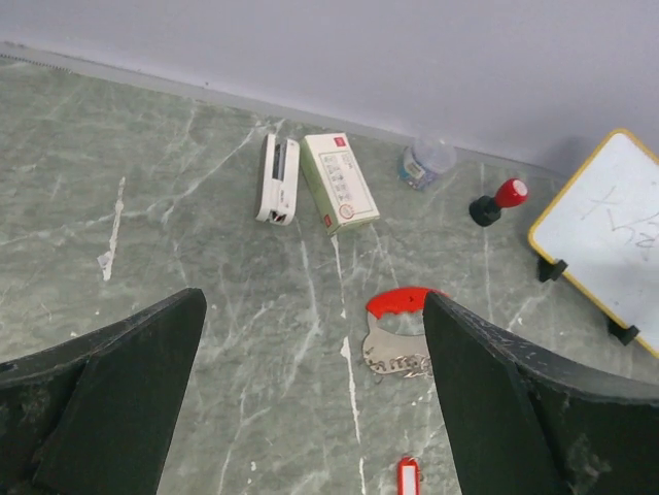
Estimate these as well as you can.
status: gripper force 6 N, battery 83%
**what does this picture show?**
it's a view from between two dark gripper fingers of a marbled surface with some small objects and a white board on it.

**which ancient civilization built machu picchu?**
the inca

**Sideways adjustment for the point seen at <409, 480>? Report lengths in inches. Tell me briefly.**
I'd say 3.0 inches to the right.

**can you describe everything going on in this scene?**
a grey-green marbled surface with pale streaks has a few small items spread over it, including a cream box, a white and black gadget, a clear round container and something with a red top on a black base. a white board with a yellow edge stands on the right, and there's a plain pale wall at the back. two dark gripper fingers poke in from the bottom corners.

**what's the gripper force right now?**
the gripper force is 6 N.

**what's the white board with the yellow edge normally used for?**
writing or drawing on

